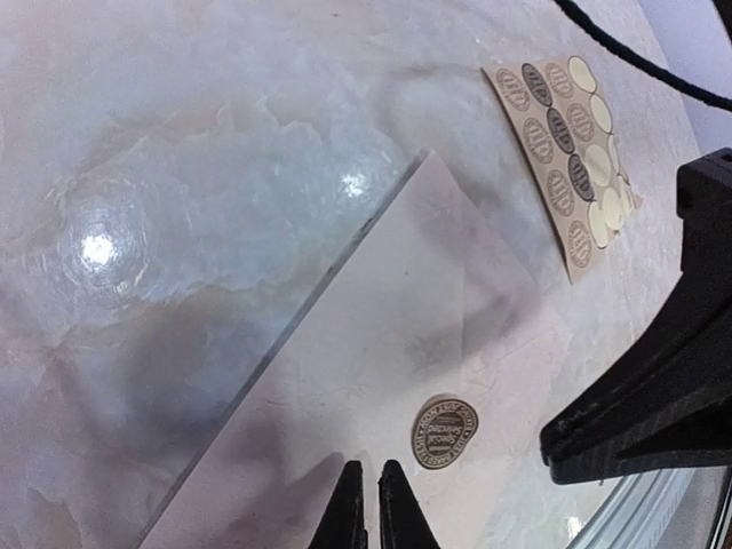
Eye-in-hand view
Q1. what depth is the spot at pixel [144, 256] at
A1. 92 millimetres

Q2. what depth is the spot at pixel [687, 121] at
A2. 418 millimetres

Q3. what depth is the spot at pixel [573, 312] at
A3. 181 millimetres

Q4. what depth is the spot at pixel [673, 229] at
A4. 291 millimetres

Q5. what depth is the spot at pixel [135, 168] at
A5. 92 millimetres

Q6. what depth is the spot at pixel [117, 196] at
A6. 89 millimetres

